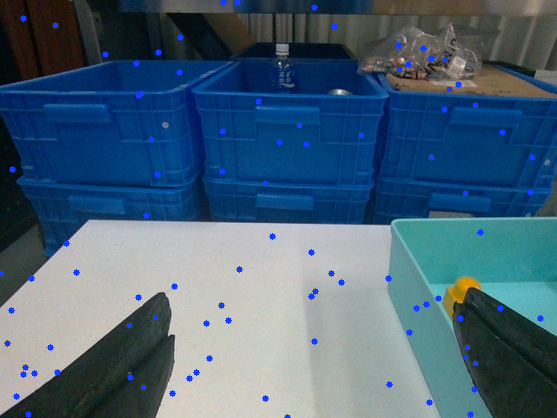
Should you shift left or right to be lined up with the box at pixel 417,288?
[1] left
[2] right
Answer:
2
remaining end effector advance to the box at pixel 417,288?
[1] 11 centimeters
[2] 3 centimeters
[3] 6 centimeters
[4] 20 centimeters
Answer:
4
